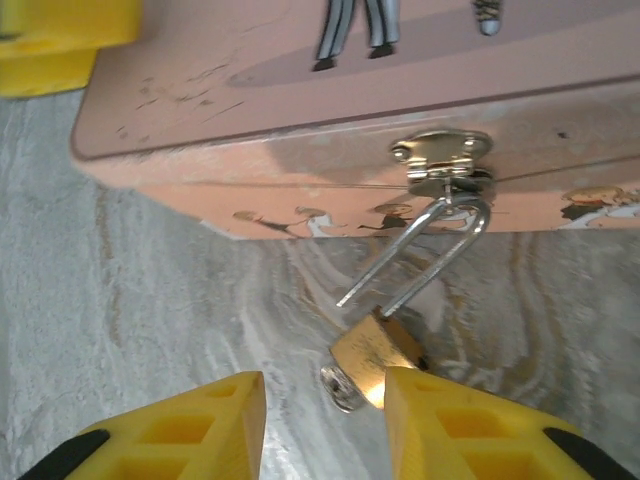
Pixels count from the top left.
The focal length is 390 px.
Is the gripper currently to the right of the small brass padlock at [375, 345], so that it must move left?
no

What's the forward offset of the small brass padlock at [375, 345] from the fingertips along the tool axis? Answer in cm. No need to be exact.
4 centimeters

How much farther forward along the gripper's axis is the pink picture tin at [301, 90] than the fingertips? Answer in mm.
32 millimeters

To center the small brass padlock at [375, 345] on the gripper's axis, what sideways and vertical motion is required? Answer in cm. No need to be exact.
2 centimeters to the right; 2 centimeters down

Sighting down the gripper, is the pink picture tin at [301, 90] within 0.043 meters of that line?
no

